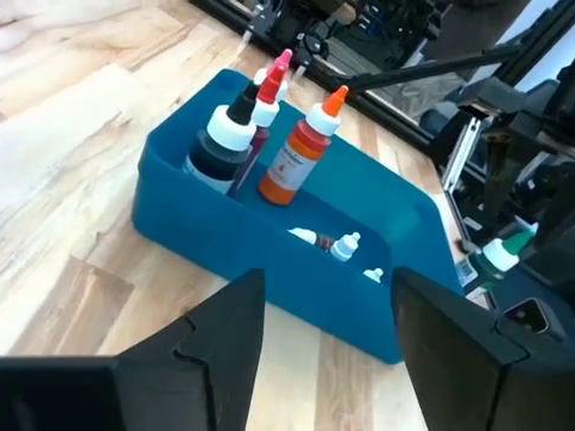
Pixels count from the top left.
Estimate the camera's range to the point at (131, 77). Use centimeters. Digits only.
39.7

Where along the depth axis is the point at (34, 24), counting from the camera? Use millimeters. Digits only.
372

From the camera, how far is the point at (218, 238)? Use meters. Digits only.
0.252

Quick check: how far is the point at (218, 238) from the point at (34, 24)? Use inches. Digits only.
11.9

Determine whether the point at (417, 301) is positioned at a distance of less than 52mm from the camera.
no

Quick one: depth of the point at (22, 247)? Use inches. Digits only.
8.5

